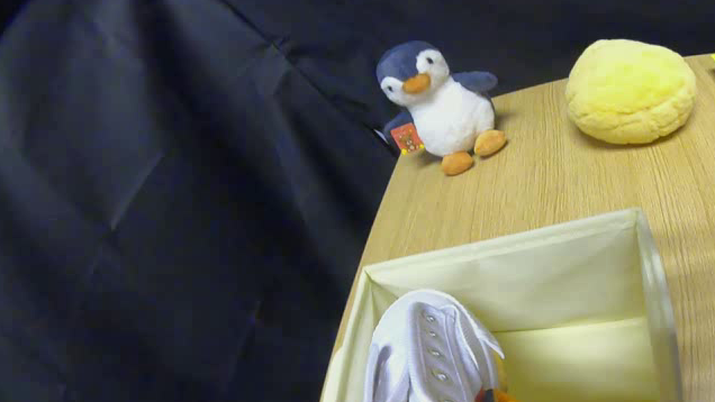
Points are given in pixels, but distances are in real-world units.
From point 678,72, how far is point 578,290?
319 millimetres

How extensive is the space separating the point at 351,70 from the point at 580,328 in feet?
2.659

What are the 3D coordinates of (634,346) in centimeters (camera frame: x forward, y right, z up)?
(19.5, 19.9, -12.4)

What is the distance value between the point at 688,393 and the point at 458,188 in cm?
42.7

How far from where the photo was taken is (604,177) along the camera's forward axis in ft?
1.168

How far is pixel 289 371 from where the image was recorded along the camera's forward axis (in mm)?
819

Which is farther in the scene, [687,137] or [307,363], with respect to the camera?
[307,363]

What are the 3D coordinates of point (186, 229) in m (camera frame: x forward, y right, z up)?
(0.755, -0.386, -0.057)

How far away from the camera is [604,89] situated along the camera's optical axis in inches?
12.60

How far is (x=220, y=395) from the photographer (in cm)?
68.0

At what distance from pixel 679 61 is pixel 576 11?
0.960 feet

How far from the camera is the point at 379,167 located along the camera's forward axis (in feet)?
3.392

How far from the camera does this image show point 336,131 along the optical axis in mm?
952

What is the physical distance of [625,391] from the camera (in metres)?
0.179

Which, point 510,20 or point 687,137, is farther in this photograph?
point 510,20

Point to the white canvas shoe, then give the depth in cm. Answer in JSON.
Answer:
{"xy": [427, 369], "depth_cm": 11.9}

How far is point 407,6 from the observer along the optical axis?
65.7 centimetres

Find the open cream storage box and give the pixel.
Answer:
(659, 340)

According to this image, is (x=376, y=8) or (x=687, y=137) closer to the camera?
(x=687, y=137)
